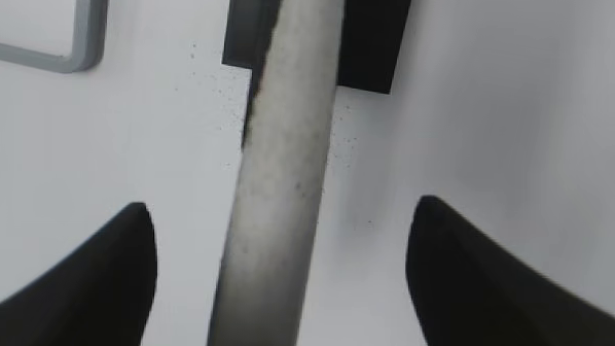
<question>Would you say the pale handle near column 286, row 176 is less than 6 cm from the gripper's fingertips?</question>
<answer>yes</answer>
